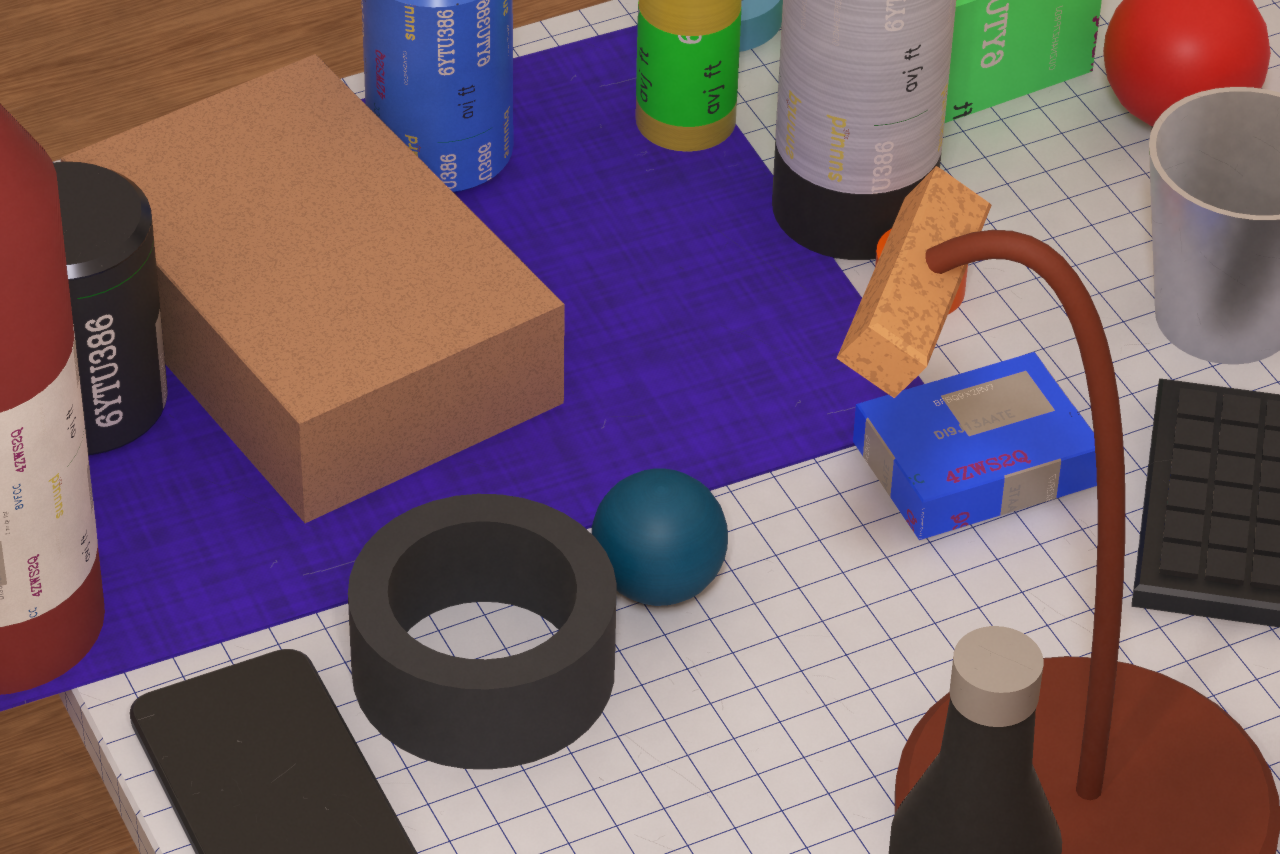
* **measured depth of point x=281, y=56:** 10.0 ft
* **the ball located at x=661, y=536 distance from the box located at x=976, y=445:** 0.5 ft
* **point x=361, y=42 depth value:** 10.0 ft
* **the box located at x=976, y=445 depth from viewpoint:** 5.5 ft
* **distance from camera to the cup located at x=1211, y=244:** 5.5 ft
